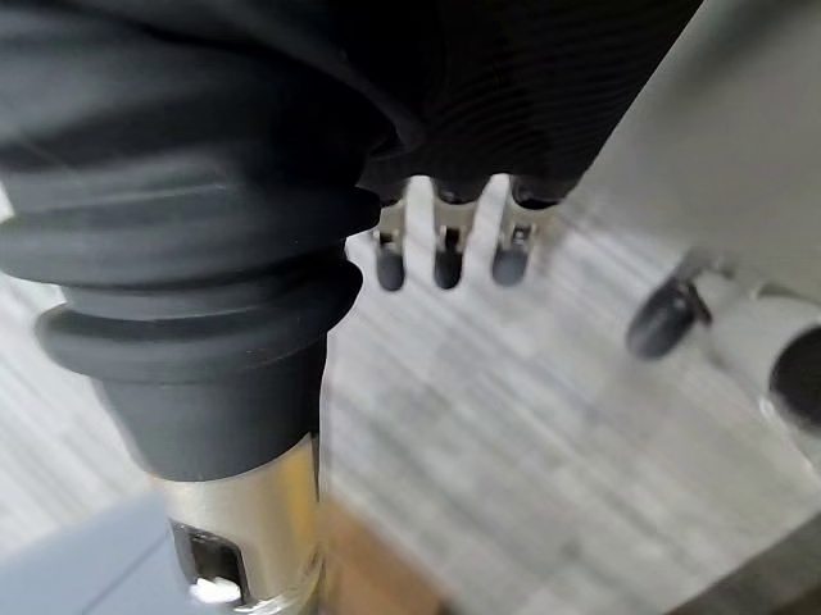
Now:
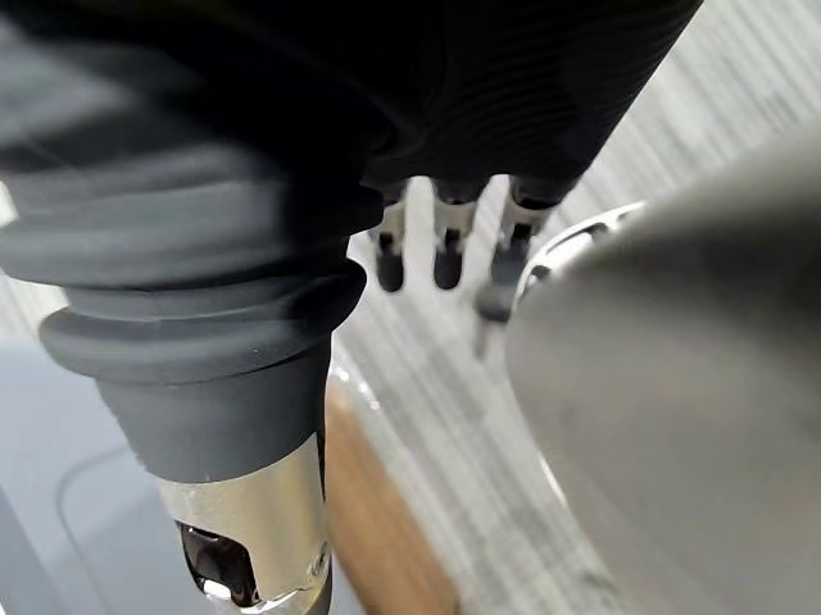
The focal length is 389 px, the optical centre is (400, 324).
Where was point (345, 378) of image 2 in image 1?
hidden
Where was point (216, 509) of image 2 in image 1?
on the gripper
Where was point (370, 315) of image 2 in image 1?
hidden
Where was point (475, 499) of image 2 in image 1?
[430, 516]
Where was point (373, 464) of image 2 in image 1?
[346, 510]
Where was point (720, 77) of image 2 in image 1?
hidden
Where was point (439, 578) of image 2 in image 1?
[426, 585]
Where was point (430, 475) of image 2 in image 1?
[391, 507]
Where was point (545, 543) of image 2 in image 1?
[496, 537]
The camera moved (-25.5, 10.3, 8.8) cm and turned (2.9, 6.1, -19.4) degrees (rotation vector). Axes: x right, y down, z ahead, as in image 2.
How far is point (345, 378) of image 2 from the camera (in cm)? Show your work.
Same point in image 1: hidden, so can't triangulate
Depth ≈ 62.5 cm
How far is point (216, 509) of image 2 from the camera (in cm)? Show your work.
Same point in image 1: it moves with the camera, so can't triangulate
Depth ≈ 7.1 cm
